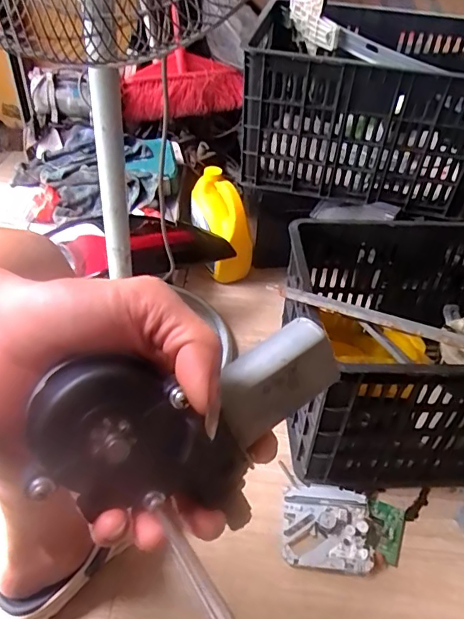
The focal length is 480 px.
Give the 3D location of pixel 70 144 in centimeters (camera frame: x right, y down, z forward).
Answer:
(-37.3, -38.0, 111.5)

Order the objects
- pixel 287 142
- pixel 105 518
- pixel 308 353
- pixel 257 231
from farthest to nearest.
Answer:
1. pixel 257 231
2. pixel 287 142
3. pixel 308 353
4. pixel 105 518

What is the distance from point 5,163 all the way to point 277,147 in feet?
3.07

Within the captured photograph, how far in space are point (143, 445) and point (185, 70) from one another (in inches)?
47.25

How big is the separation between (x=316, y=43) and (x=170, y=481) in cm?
97.7

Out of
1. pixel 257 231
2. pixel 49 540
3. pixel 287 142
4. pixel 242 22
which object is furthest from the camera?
pixel 242 22

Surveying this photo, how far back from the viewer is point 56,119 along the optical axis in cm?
119.5

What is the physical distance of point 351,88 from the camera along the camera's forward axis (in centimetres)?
82.5

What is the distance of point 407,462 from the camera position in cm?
76.1

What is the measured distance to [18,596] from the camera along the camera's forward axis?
574 millimetres

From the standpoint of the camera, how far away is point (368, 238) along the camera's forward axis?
86.3cm

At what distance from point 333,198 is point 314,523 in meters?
0.62

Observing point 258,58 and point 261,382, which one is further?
point 258,58

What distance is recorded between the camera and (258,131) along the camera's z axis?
92.7 cm

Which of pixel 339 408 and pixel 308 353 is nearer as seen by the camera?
pixel 308 353

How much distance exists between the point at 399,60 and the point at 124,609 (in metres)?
0.95

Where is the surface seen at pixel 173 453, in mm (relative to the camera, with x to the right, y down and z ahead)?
(-26, 64, 216)

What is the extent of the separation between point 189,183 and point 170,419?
3.564 feet

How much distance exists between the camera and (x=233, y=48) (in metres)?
1.32

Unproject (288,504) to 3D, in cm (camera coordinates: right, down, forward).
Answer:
(8.5, 29.2, 72.5)

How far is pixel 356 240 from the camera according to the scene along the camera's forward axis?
0.88 metres

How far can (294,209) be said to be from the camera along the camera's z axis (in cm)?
104.7

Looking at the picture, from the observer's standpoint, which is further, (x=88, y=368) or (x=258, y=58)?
(x=258, y=58)
